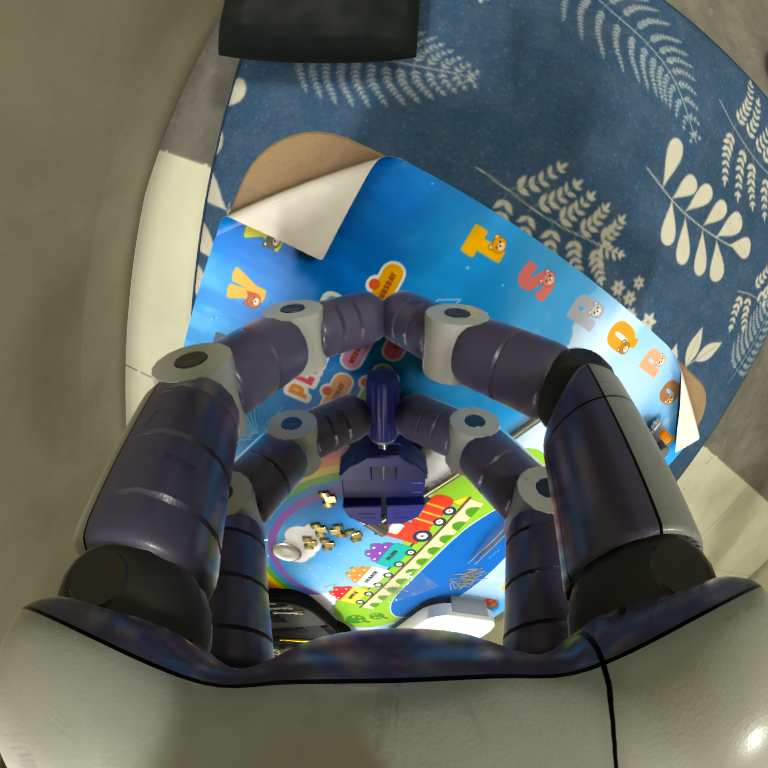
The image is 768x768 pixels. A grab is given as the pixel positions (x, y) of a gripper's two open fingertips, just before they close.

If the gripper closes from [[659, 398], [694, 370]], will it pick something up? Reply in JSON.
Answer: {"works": true}

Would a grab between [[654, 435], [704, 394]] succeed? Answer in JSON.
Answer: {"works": false, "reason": "blocked"}

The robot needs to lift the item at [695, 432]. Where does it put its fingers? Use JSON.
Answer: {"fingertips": [[665, 421], [695, 400]]}

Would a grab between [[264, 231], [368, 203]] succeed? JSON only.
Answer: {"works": false, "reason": "finger_hits_object"}

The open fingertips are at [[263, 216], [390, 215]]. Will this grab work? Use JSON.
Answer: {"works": false, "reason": "finger_hits_object"}

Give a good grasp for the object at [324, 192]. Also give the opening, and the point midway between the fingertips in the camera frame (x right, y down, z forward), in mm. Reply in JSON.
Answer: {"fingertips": [[293, 165], [332, 272]], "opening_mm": 61, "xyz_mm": [-36, -85, 184]}

